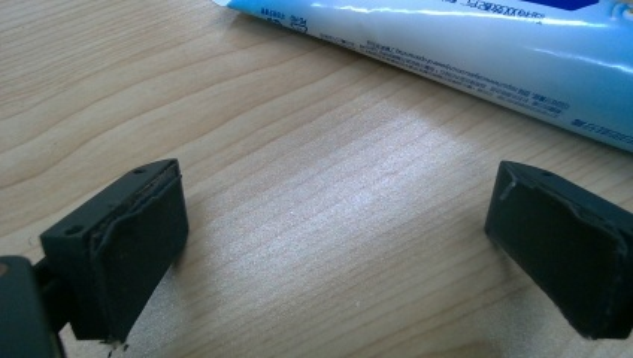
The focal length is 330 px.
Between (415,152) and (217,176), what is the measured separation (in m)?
0.07

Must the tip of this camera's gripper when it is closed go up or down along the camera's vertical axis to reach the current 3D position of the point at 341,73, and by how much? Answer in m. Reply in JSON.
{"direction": "up", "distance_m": 0.042}

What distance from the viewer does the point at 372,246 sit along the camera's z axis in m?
0.10

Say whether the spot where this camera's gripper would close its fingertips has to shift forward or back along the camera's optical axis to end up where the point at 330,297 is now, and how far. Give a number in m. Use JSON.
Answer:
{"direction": "back", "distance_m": 0.019}

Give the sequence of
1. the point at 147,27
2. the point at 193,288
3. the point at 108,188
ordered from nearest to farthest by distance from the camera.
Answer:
the point at 108,188, the point at 193,288, the point at 147,27

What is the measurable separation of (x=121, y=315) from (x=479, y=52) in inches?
4.60

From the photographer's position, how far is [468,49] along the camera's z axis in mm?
101

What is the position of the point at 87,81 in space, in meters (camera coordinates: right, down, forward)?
(-0.086, -0.037, 0.120)

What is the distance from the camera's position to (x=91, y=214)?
0.202 feet

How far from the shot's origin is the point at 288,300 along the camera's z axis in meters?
0.09

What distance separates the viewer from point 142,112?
0.378 feet

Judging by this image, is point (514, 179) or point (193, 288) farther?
point (193, 288)

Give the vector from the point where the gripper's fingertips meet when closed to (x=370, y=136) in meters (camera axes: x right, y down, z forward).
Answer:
(0.009, -0.017, 0.001)

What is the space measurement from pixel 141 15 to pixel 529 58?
0.476ft

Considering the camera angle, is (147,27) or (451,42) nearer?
(451,42)

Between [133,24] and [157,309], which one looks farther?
[133,24]

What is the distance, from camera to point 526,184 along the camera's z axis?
69 millimetres

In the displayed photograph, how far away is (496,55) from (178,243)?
0.360 ft

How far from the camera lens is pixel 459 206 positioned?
10.4 centimetres

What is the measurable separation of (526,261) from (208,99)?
0.357 ft

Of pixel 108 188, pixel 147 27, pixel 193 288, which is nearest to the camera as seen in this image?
pixel 108 188

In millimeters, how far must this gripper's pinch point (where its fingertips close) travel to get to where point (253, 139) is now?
35

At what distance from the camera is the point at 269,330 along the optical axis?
0.291 ft

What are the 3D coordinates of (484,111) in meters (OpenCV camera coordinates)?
(0.061, -0.025, 0.118)

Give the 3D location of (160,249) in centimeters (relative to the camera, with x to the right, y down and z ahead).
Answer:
(-3.7, 1.7, 7.7)

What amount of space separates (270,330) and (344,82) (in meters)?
0.09

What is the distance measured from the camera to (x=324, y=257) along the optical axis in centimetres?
9.7
